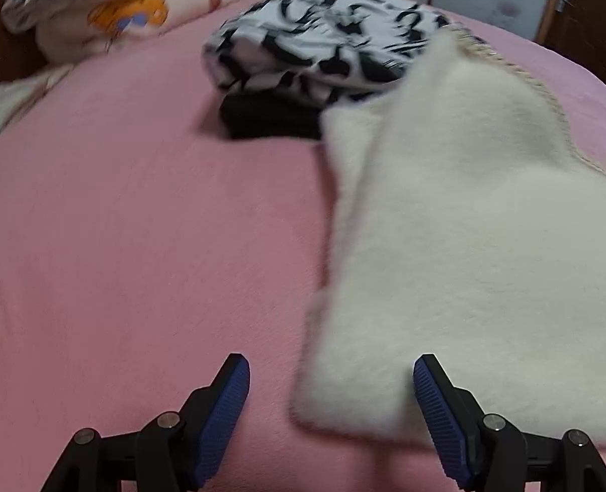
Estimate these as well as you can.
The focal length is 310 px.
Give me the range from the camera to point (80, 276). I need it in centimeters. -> about 15.0 cm
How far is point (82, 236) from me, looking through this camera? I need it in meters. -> about 0.166 m
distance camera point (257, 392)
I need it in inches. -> about 4.6 in
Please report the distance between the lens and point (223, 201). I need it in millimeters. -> about 176 mm
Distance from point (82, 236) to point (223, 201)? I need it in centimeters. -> about 10.0 cm
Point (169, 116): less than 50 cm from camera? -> yes
